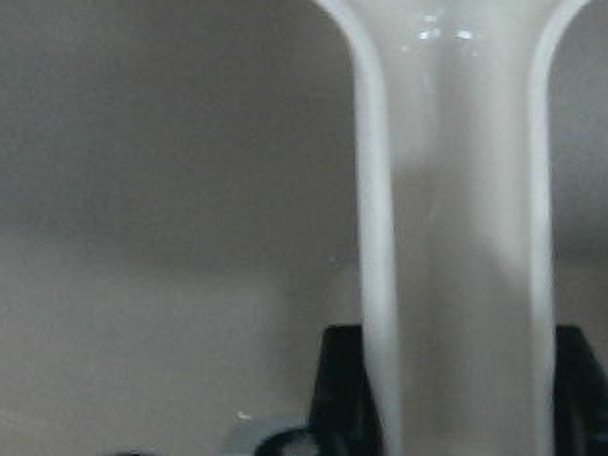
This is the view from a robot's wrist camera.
How far is point (x=309, y=373) from me, looking through this camera? Give it in cm. Round it.

22 cm

How far is point (x=234, y=45) from me, looking through this camera? Give it in cm. Round it.

21 cm

How far is point (x=151, y=416) from me, looking through this camera? Give it in cm. Round it.

22 cm

How far is point (x=597, y=78) from me, looking through this camera? Give it in cm. Round it.

21 cm

